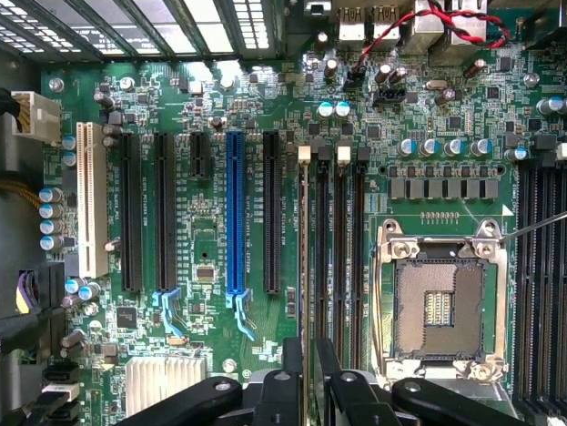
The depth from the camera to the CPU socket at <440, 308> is 20.6 cm.
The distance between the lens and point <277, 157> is 19.9 cm.
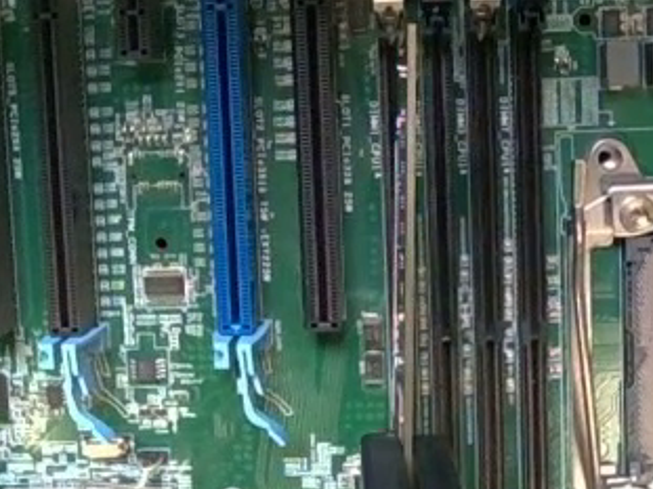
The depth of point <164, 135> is 20.0 cm.
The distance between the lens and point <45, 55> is 18.9 cm.
